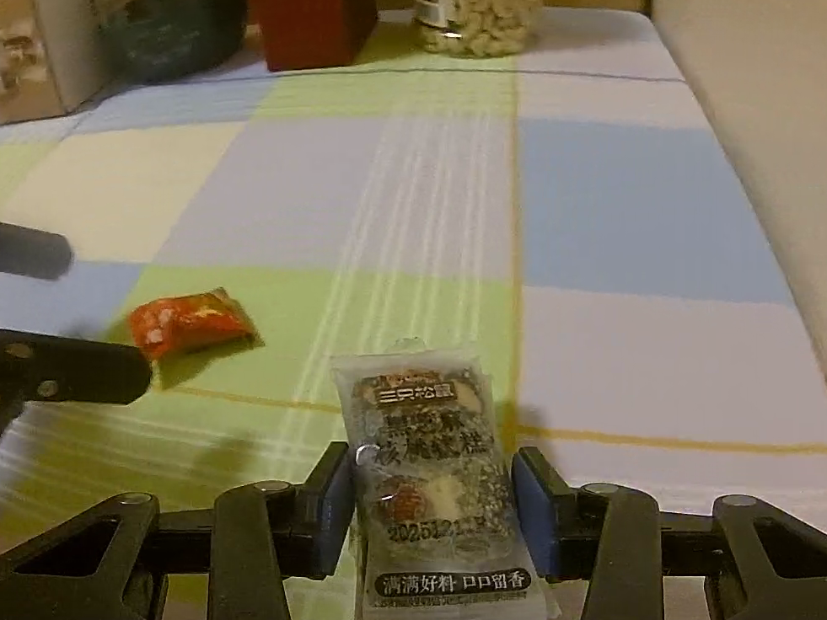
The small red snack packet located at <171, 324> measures 0.8 in across.
